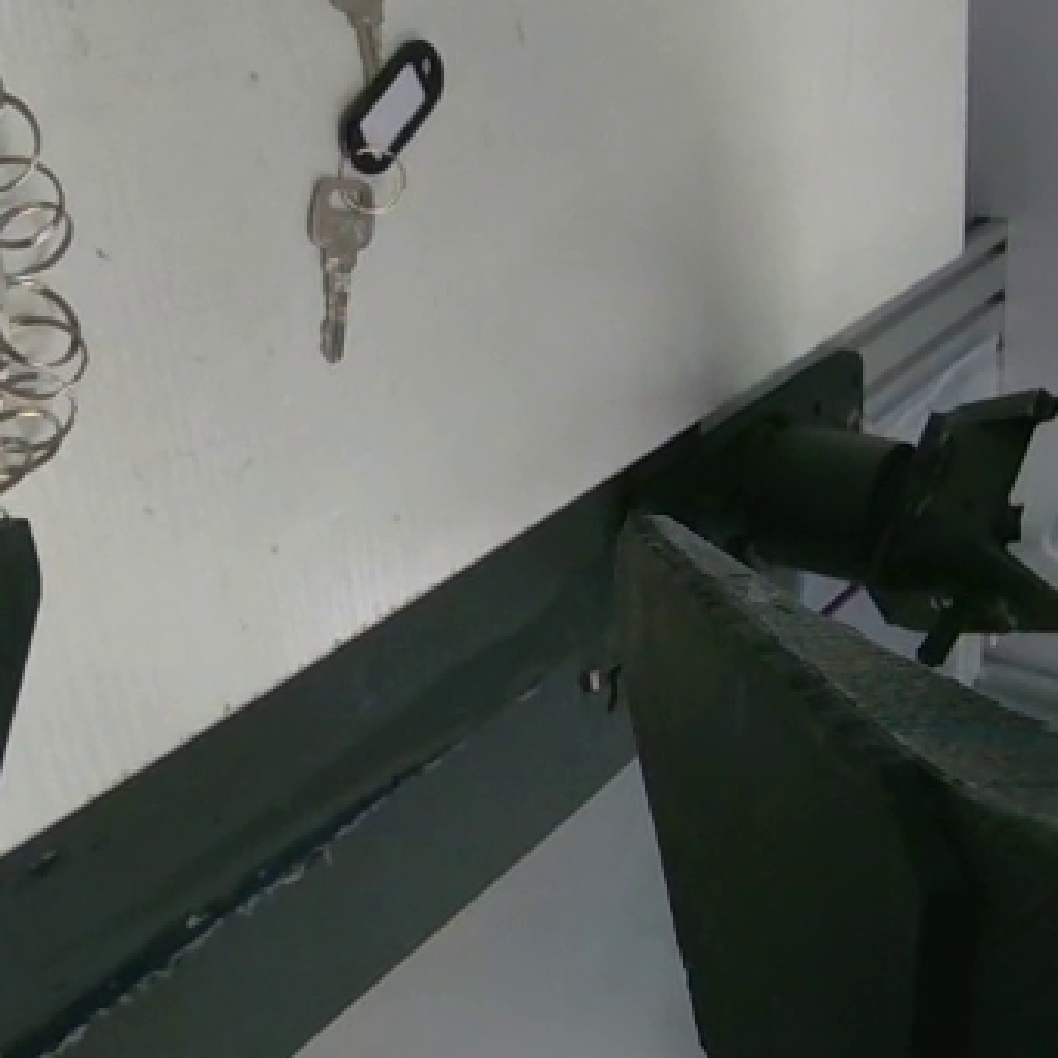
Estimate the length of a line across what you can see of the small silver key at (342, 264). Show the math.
Actual size ≈ 5.0 cm
Opposite edges: (342, 175), (342, 358)
Size in the image = 358 - 175 = 183 px
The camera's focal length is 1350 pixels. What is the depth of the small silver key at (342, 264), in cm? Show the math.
Distance = focal length * actual size / size in the image = 1350 * 5.0 / 183 = 36.9 cm
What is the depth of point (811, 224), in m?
0.560
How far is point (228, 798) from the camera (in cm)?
37.0
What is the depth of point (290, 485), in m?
0.366
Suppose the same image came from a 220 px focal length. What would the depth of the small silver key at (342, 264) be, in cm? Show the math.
Distance = focal length * actual size / size in the image = 220 * 5.0 / 183 = 6.0 cm
